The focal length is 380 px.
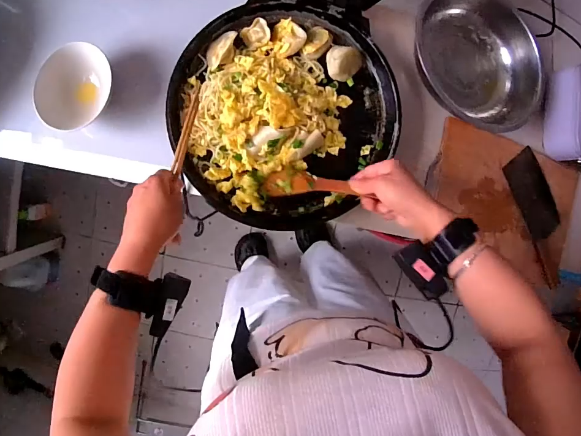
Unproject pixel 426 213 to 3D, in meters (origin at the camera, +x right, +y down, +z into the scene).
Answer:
(0.153, -0.005, 0.405)

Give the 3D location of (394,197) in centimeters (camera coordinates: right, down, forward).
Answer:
(12.3, -2.3, 43.3)

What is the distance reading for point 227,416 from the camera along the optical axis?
25.0cm

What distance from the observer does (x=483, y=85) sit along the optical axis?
2.016ft

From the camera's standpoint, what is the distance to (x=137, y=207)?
387 mm

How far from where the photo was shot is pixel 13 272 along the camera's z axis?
1035 millimetres

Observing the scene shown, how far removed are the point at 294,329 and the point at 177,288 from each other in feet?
0.530

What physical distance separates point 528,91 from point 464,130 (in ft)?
0.501

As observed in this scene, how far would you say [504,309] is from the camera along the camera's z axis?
0.336 m

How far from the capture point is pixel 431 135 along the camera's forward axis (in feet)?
1.994

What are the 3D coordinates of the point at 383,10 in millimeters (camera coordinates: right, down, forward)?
(168, -356, 570)

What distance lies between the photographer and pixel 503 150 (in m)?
0.606

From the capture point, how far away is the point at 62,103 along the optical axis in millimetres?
484

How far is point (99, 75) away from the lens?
485mm
